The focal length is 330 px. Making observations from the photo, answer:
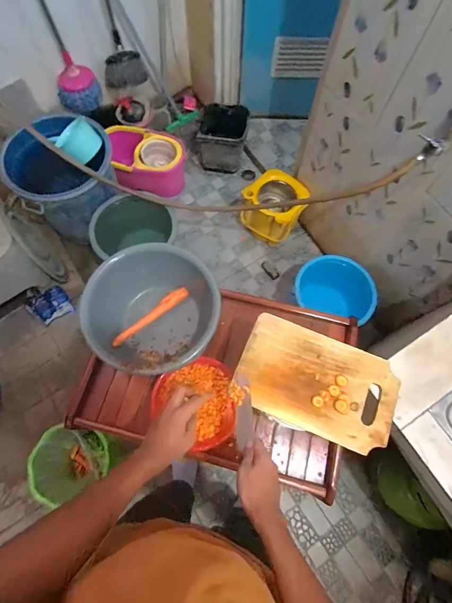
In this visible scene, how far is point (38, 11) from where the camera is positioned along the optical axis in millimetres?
1309

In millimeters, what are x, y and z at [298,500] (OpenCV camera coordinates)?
(282, 767, 1258)

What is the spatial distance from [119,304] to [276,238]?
0.915 m

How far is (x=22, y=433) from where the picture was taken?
50.12 inches

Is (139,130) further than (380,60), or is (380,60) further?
(139,130)

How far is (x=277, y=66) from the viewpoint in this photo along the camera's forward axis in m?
1.574

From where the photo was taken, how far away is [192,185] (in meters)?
1.825

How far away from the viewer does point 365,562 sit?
3.928ft

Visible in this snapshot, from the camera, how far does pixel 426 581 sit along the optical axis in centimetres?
111.2

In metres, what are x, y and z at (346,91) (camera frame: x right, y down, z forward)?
(0.370, -0.642, 0.998)

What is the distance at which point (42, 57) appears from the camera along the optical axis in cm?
142.3

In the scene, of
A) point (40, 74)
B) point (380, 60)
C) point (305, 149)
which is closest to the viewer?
point (380, 60)

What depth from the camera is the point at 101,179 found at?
1300mm

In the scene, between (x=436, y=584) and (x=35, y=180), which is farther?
(x=35, y=180)

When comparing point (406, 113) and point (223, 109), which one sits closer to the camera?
point (406, 113)

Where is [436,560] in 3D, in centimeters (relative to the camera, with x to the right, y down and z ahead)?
(71.3, 87.6, 110.4)

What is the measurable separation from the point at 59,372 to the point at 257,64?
1762mm

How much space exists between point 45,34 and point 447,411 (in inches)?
77.42

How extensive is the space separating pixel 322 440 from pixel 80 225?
1230mm

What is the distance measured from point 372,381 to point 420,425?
0.700 ft

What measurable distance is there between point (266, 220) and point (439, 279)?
0.729 meters

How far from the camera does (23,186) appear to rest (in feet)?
4.441

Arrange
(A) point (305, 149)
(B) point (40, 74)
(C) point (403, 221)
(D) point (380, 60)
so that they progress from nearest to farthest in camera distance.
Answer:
(D) point (380, 60) < (C) point (403, 221) < (A) point (305, 149) < (B) point (40, 74)
